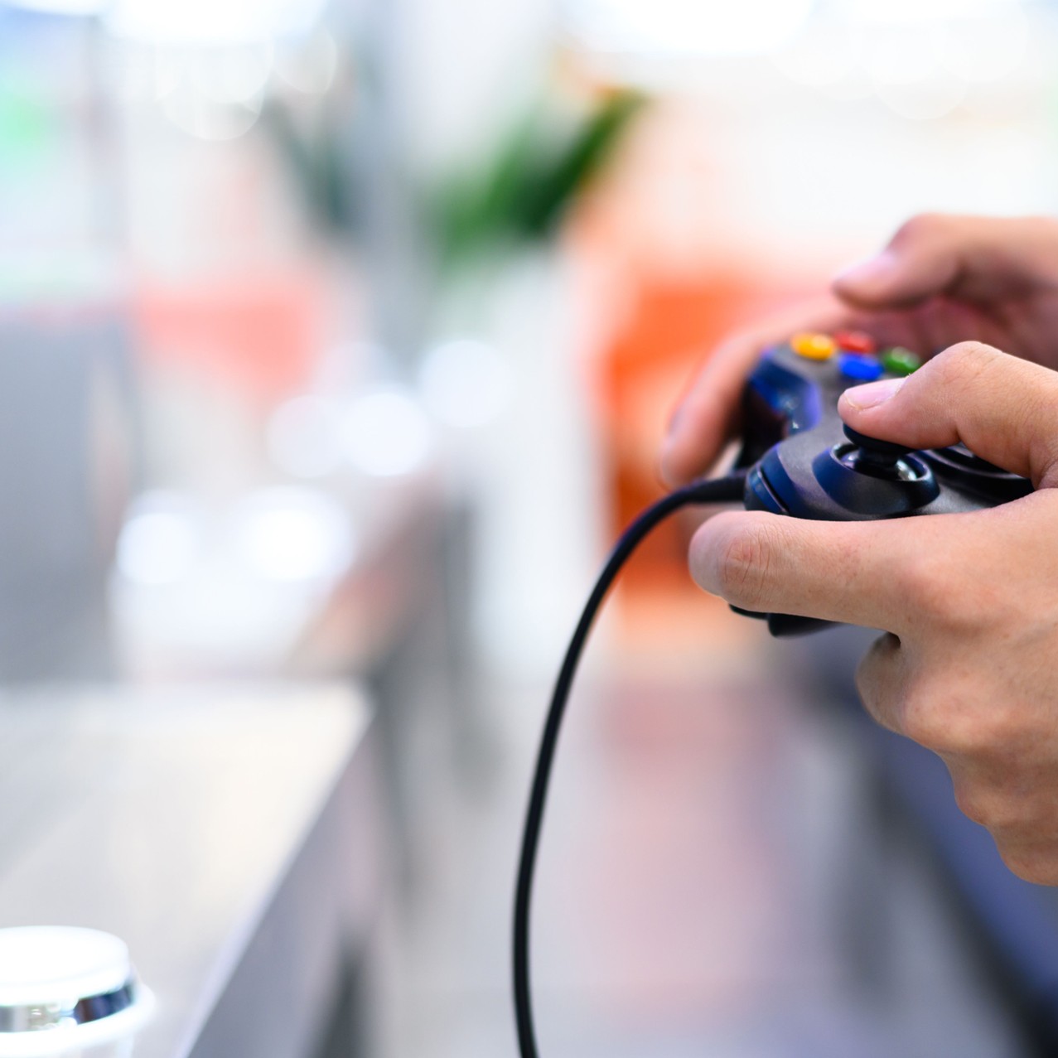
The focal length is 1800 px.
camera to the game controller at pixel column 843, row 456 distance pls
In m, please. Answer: 0.471m
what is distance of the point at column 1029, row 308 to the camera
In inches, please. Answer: 25.0in
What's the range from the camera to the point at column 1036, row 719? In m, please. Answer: 0.423m
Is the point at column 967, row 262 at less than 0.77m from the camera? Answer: yes
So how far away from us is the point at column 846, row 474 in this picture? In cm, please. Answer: 46.1cm
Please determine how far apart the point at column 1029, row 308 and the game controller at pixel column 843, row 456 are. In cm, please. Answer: 19.4cm
